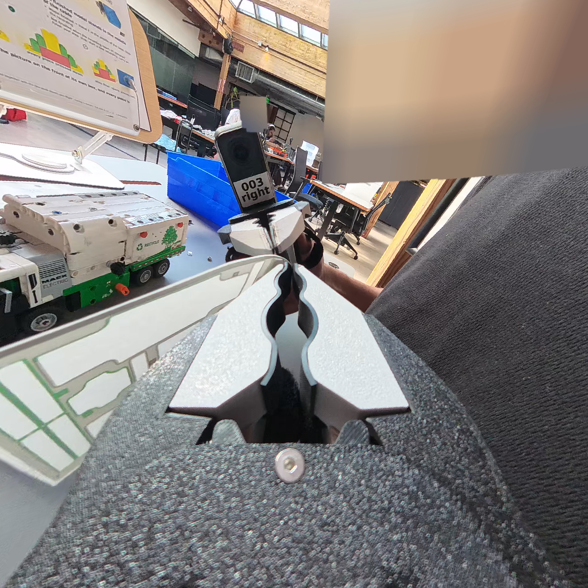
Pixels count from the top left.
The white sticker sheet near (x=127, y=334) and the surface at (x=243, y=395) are 65 millimeters apart.
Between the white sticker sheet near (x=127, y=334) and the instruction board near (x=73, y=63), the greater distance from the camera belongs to the instruction board.
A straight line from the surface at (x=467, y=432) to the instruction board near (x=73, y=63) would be 670 millimeters long.
